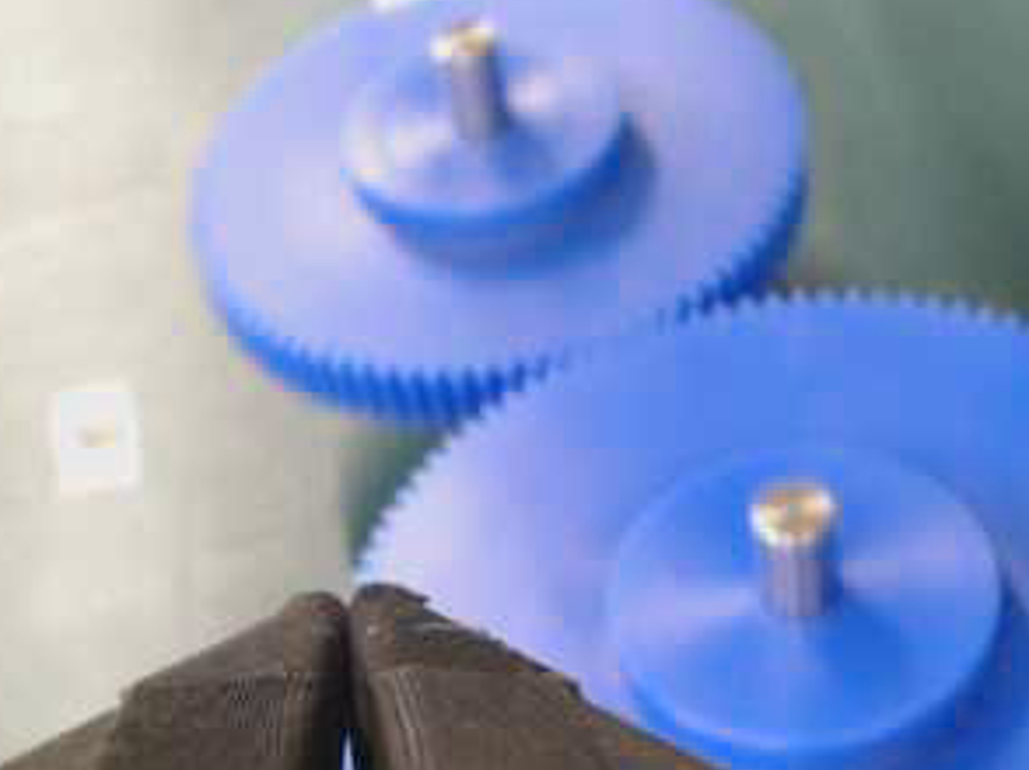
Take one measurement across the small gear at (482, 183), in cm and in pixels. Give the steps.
Actual size ~ 12.2 cm
Endpoints: (214, 301), (778, 53)
Size in the image = sqrt((778 - 214)**2 + (301 - 53)**2) = 616 px
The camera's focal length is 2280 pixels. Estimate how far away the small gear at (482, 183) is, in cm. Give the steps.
Distance = focal length * actual size / size in the image = 2280 * 12.2 / 616 = 45.2 cm
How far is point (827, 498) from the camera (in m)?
0.334
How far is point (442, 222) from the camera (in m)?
0.425
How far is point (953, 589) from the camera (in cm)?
34.4
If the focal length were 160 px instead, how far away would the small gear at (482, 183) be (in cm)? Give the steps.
Distance = focal length * actual size / size in the image = 160 * 12.2 / 616 = 3.2 cm
